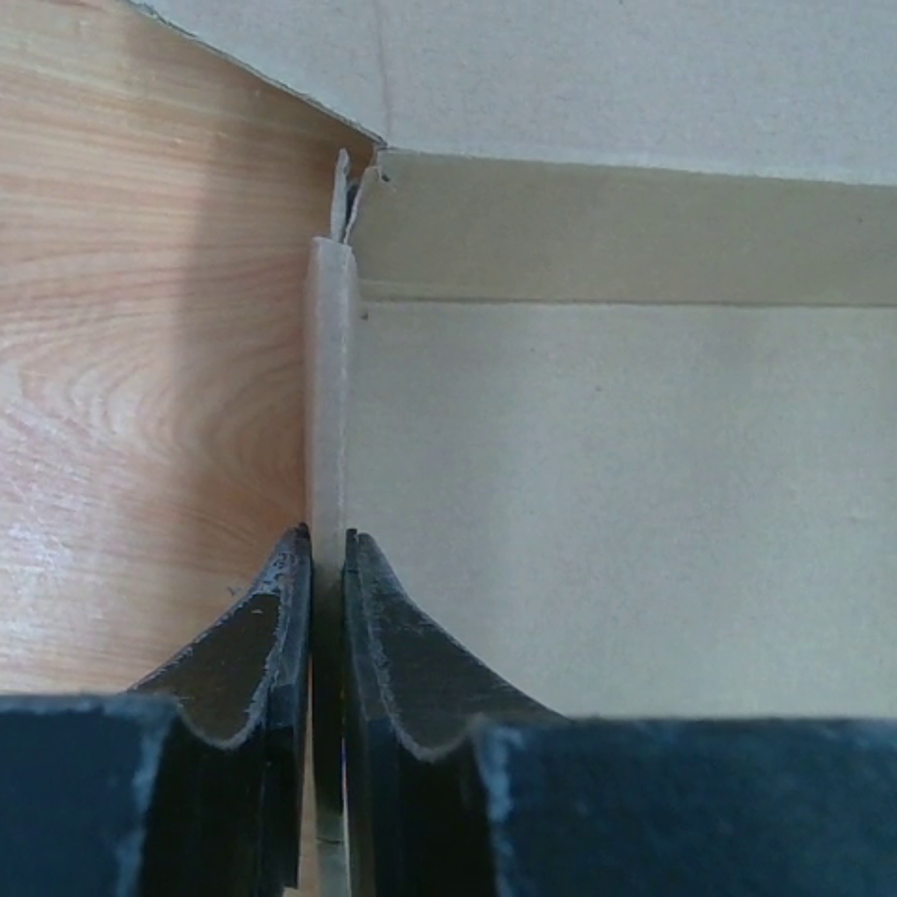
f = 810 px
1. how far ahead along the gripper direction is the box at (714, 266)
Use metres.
Something like 0.076 m.
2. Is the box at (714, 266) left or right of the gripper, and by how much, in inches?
Should be 3.6 in right.
